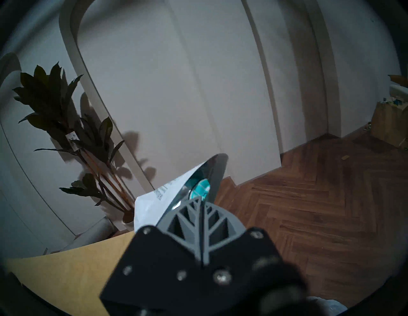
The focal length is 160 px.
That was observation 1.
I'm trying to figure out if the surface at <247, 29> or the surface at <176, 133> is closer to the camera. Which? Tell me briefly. The surface at <247, 29> is closer to the camera.
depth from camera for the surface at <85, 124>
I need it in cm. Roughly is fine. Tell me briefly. It's about 101 cm away.
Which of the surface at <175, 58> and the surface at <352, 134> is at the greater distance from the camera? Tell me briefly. The surface at <352, 134>.
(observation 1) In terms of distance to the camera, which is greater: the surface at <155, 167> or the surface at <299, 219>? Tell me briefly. The surface at <155, 167>.
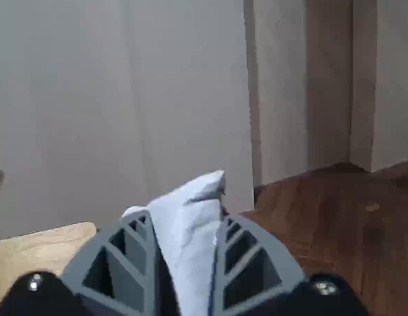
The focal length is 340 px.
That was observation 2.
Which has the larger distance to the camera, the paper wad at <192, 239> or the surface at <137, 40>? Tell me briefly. It's the surface at <137, 40>.
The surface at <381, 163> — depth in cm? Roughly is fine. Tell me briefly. Its depth is about 203 cm.
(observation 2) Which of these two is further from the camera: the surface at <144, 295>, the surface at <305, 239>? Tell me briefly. The more distant is the surface at <305, 239>.
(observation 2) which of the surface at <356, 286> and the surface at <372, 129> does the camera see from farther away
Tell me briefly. the surface at <372, 129>
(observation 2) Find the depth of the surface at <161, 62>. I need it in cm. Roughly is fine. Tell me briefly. I'd estimate 136 cm.
